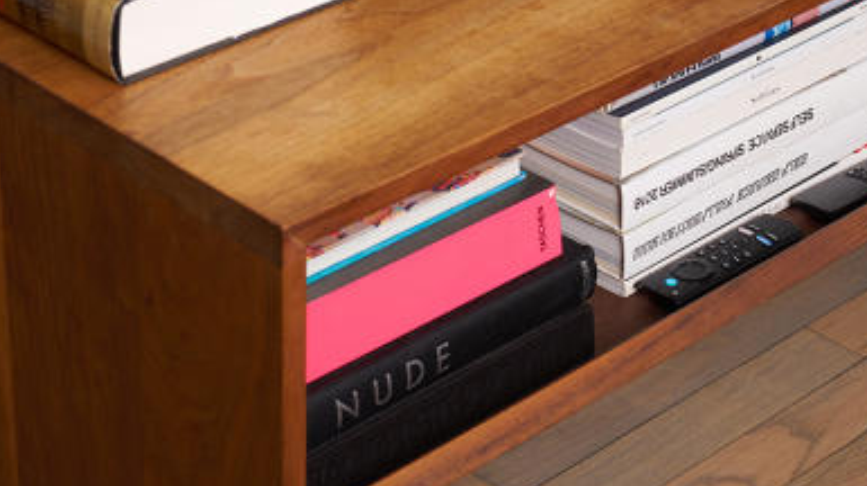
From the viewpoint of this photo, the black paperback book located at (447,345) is 1.9 m away.
